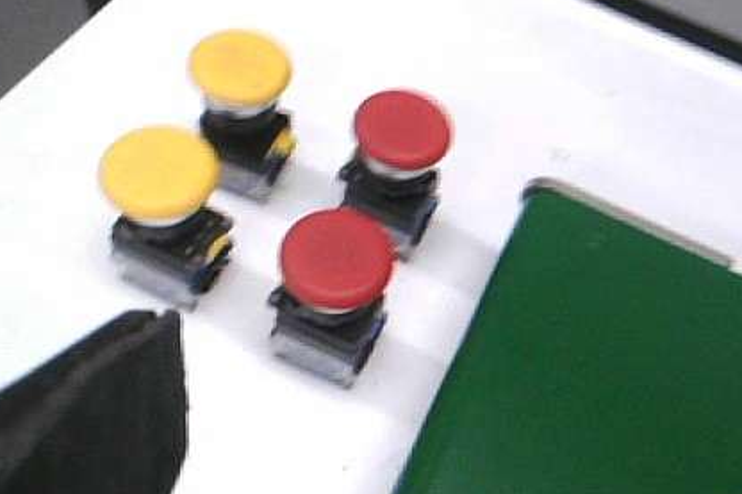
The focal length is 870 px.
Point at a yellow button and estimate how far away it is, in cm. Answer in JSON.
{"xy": [157, 172], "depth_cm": 29.2}
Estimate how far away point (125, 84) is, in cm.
40.0
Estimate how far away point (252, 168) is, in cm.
35.4
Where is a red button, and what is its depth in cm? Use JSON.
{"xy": [336, 254], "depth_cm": 28.7}
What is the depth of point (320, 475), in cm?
31.5
